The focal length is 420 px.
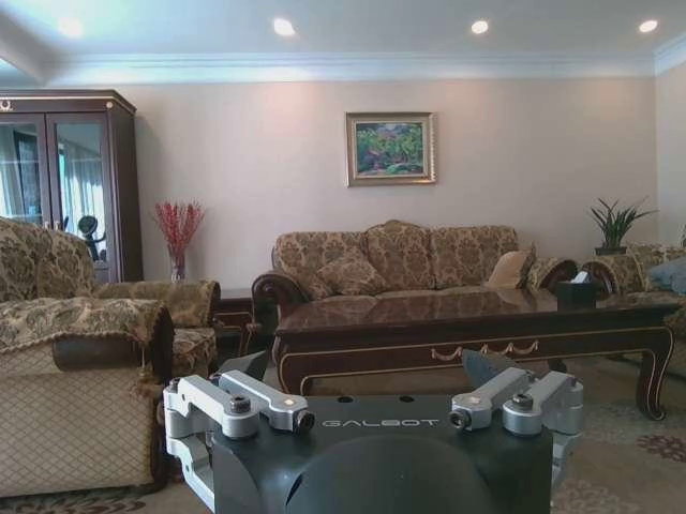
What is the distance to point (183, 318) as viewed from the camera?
2.092 m

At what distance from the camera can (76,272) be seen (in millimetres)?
2021

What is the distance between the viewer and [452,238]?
11.417 feet

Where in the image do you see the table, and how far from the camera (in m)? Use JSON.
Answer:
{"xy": [460, 321], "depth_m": 1.659}

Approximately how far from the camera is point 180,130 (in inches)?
139.65

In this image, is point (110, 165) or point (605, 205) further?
point (605, 205)

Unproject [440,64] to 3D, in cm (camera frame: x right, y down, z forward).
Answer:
(84.6, -175.8, 371.1)

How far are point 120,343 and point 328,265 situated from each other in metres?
2.127

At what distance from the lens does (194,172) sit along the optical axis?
3565 mm

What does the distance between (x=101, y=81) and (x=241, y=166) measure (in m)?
1.341

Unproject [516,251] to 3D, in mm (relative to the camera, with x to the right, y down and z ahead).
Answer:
(1408, -98, 3451)

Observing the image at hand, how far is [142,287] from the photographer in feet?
7.211

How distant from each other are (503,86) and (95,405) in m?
3.890

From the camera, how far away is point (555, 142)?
3.829m

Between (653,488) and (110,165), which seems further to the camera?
(110,165)

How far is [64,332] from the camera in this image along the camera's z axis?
1.200m

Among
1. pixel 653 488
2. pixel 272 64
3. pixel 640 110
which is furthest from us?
pixel 640 110

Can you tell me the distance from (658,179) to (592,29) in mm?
1529
